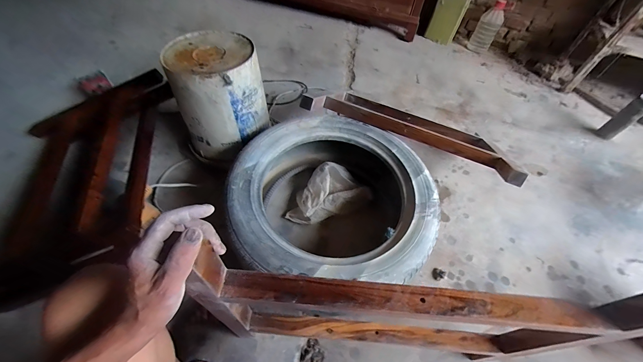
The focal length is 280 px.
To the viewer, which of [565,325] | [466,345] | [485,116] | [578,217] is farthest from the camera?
[485,116]

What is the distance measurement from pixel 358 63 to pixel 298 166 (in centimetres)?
74.5

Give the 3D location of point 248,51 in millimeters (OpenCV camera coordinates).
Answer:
(-211, -373, 810)

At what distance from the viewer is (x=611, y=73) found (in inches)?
64.57

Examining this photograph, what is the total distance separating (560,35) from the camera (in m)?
1.474

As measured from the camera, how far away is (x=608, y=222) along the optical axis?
39.71 inches

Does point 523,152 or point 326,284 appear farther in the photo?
point 523,152

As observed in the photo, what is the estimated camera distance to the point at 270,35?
151.2cm

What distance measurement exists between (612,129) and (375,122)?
1.116 metres

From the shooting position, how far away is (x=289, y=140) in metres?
0.867

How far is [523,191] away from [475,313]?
33.35 inches

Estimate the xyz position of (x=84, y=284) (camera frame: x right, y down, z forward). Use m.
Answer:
(-0.286, 0.125, 0.338)

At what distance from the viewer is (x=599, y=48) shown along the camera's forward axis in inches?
49.18

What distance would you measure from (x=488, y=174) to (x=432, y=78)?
23.34 inches

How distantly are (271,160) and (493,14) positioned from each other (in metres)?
1.458

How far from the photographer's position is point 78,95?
4.743 ft

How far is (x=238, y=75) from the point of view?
761 mm

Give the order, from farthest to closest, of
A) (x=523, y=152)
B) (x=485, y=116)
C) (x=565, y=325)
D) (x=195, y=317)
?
1. (x=485, y=116)
2. (x=523, y=152)
3. (x=195, y=317)
4. (x=565, y=325)

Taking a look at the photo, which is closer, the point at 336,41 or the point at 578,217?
the point at 578,217

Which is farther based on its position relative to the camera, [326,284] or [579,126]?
[579,126]

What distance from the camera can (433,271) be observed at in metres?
0.849

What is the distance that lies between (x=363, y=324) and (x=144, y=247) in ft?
1.686

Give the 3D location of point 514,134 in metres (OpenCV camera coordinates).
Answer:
(0.832, -0.199, 1.210)
